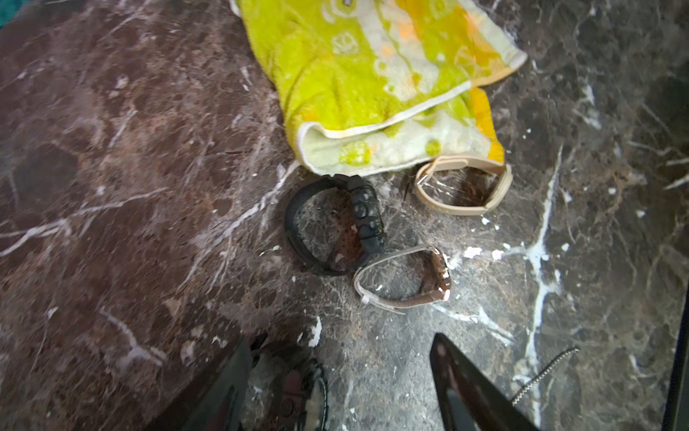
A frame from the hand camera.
How far must the end effector move forward until its tips are level with the beige watch at (446, 162)? around 136 mm
How far would the fingers have to move in a straight line to touch the black watch at (364, 199)? around 92 mm
The beige watch at (446, 162) sideways from the fingers: how far? right by 91 mm
From the camera's perspective on the wrist, up or down to point at the beige watch at (446, 162)? up
